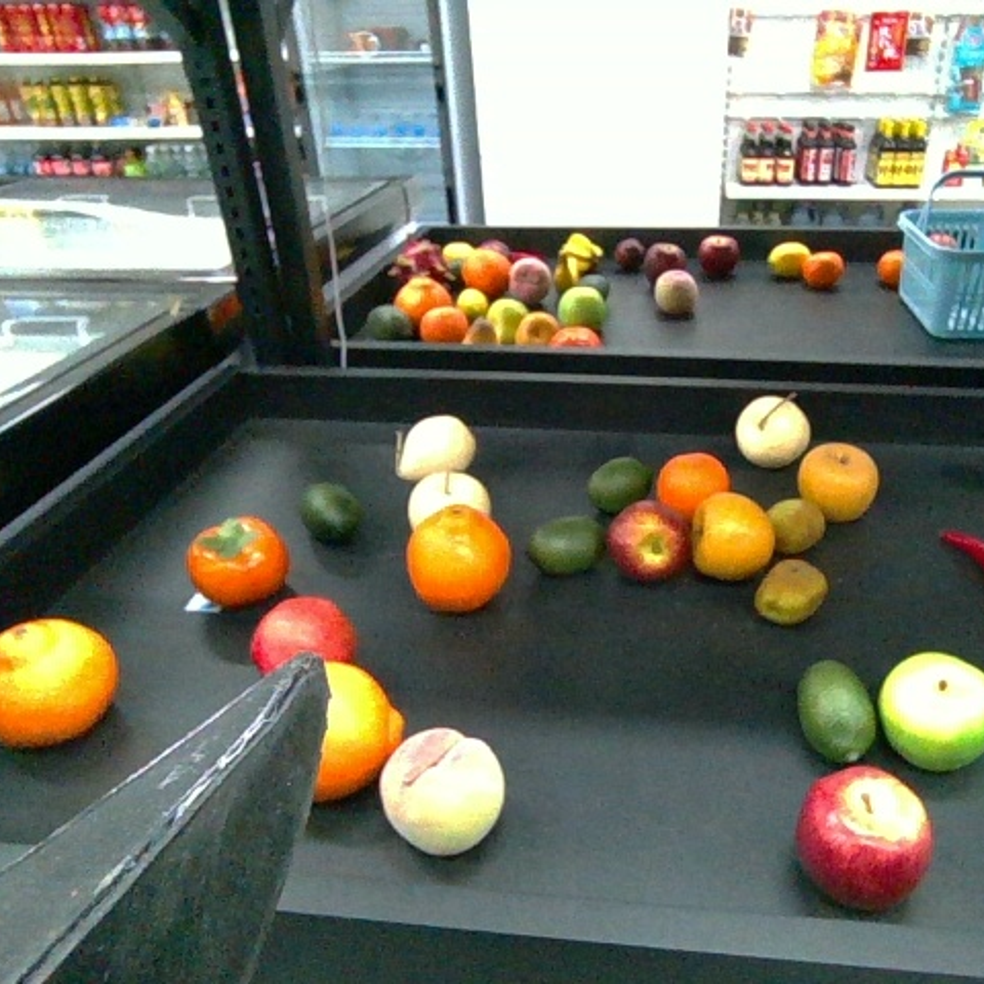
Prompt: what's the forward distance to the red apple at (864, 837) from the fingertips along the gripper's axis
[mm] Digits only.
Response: 236

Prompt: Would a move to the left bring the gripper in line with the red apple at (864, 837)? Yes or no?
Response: No

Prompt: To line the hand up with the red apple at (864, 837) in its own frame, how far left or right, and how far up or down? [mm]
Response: 142 to the right, then 335 down

